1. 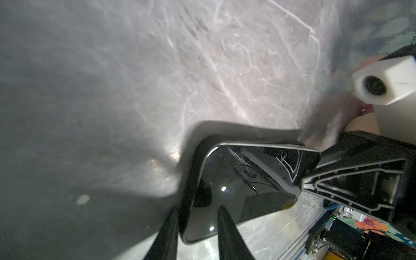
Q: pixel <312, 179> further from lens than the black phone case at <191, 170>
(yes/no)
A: yes
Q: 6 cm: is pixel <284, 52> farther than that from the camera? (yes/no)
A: yes
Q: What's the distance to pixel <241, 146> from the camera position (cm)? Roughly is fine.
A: about 10 cm
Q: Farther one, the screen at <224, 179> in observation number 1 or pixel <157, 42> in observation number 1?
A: the screen at <224, 179> in observation number 1
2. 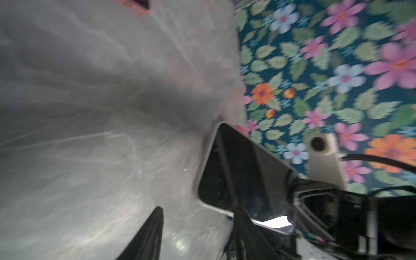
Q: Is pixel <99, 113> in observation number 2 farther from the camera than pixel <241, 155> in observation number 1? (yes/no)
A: yes
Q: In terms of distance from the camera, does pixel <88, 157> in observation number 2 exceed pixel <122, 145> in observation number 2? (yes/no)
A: no
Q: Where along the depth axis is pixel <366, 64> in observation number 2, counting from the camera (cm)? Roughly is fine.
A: about 47 cm
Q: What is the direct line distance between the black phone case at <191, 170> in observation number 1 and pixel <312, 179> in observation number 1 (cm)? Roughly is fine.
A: about 14 cm
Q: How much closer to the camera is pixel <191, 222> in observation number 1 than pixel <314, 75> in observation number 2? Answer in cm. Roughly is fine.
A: 46 cm
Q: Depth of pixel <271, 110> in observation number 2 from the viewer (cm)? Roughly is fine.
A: about 65 cm
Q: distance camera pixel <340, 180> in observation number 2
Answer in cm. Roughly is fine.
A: about 19 cm
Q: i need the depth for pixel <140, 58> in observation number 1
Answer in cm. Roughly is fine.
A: about 6 cm
